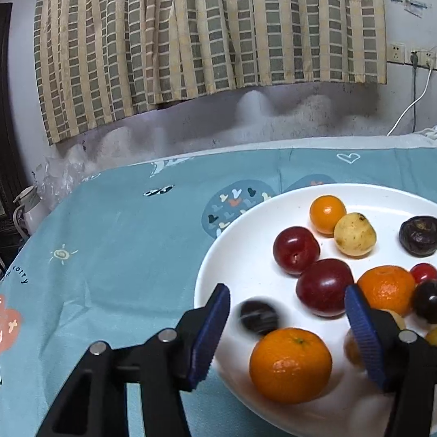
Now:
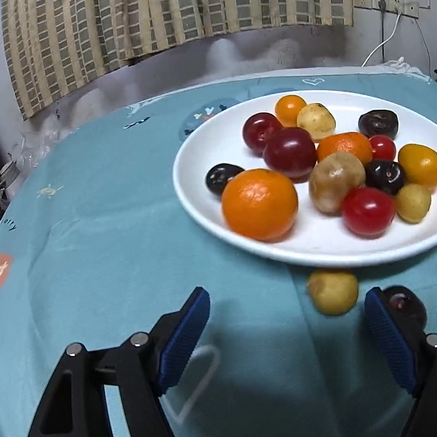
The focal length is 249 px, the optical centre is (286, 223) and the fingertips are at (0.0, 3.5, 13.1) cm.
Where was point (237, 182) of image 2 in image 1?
[268, 350]
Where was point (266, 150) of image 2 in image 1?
[299, 282]
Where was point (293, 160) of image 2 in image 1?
[330, 303]
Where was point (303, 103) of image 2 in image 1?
[342, 208]
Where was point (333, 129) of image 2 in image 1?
[373, 246]
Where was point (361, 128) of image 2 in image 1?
[402, 239]
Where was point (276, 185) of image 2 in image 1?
[309, 357]
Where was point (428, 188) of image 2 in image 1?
out of view
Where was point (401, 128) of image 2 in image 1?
out of view
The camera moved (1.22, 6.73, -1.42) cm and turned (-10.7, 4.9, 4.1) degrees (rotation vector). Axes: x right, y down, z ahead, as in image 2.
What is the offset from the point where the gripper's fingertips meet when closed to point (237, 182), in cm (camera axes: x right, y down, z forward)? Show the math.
Same point in image 1: (268, 350)
Lens distortion: too large to triangulate
Depth by eye ≈ 13.8 cm
Right of the camera = (x - centre x) * depth / focal length = (237 - 286) * 13.8 / 249 = -2.7 cm
Down from the camera = (y - centre y) * depth / focal length = (182 - 223) * 13.8 / 249 = -2.3 cm
Offset = (right, down, depth) - fingertips = (-2.7, -2.3, 13.8) - (0.0, 3.5, 13.1) = (-2.7, -5.8, 0.7) cm
Is that point where the fingertips would close? no
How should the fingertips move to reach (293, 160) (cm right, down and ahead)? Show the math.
Same point in image 1: (330, 303)
Lens distortion: small
With the camera's turn undone = (330, 303) rotated by (10.7, -4.9, -4.1) degrees = (311, 251)
Disparity in y = 251 - 160 = 91 px
Pixels from centre = 251 - 223 = 28 px
Depth = (focal length * move down - pixels from centre * move ahead) / disparity = (249 * 6.73 - 28 * (-1.42)) / 91 = (1675.77 - (-39.76)) / 91 = 1715.53 / 91 = 18.9 cm
Right of the camera = (x - centre x) * depth / focal length = (293 - 286) * 18.9 / 249 = 0.5 cm
Down from the camera = (y - centre y) * depth / focal length = (160 - 223) * 18.9 / 249 = -4.8 cm
Offset = (right, down, depth) - fingertips = (0.5, -4.8, 18.9) - (0.0, 3.5, 13.1) = (0.5, -8.3, 5.8) cm
Is that point where the fingertips would close? no
